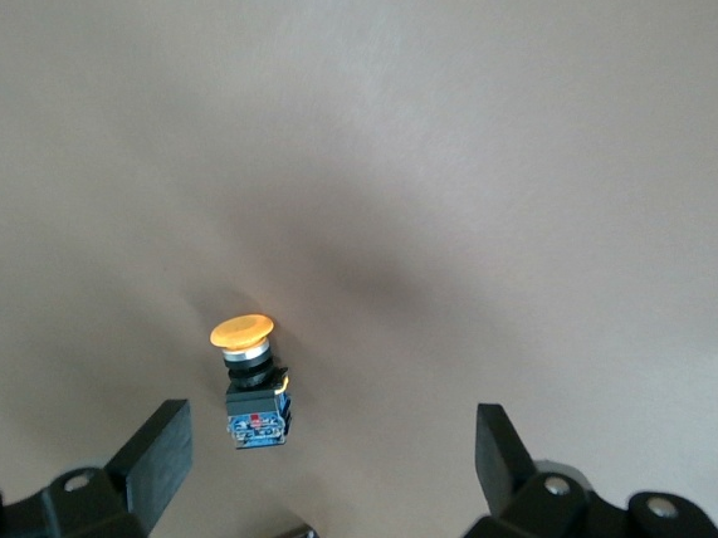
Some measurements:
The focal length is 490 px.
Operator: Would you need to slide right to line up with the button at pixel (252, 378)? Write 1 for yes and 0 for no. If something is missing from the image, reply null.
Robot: 0
